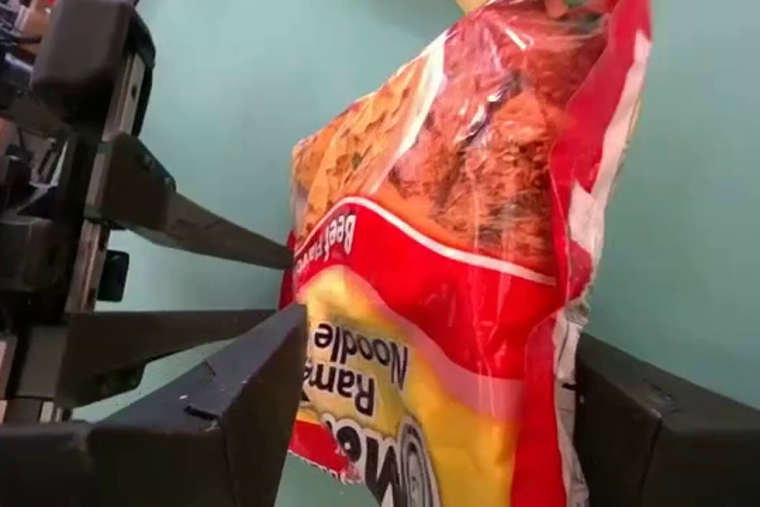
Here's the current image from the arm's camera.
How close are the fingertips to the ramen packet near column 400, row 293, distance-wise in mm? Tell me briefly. Around 18 mm, I'd say.
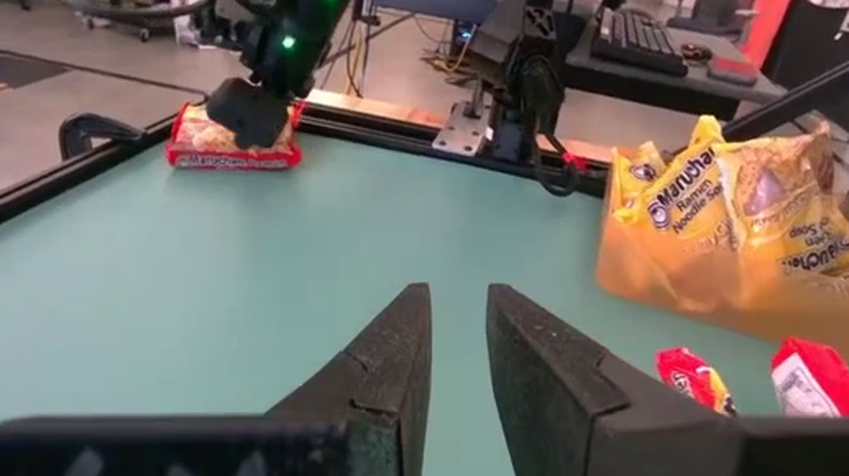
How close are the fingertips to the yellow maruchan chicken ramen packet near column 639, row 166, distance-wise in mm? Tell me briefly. Around 407 mm, I'd say.
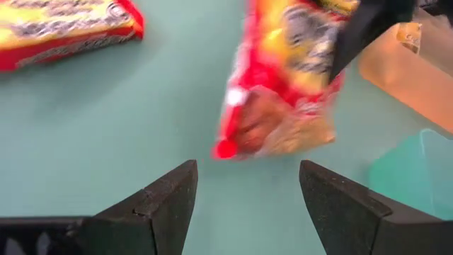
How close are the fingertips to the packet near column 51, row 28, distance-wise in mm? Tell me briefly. Around 179 mm, I'd say.
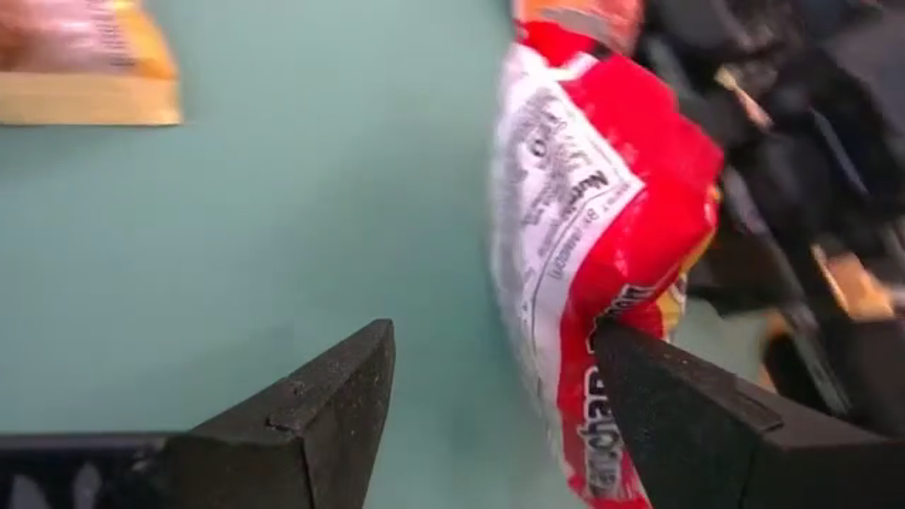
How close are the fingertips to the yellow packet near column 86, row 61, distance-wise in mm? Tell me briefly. Around 121 mm, I'd say.
